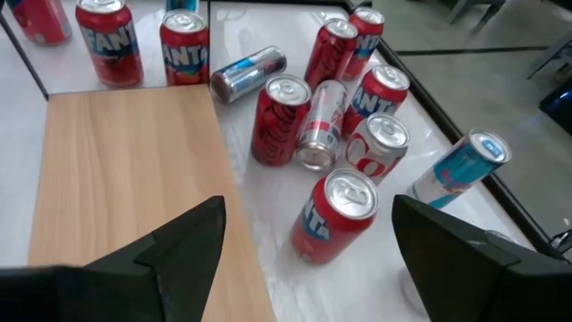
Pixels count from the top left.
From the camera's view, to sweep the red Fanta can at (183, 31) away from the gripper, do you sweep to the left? yes
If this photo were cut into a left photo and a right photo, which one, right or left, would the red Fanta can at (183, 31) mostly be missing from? right
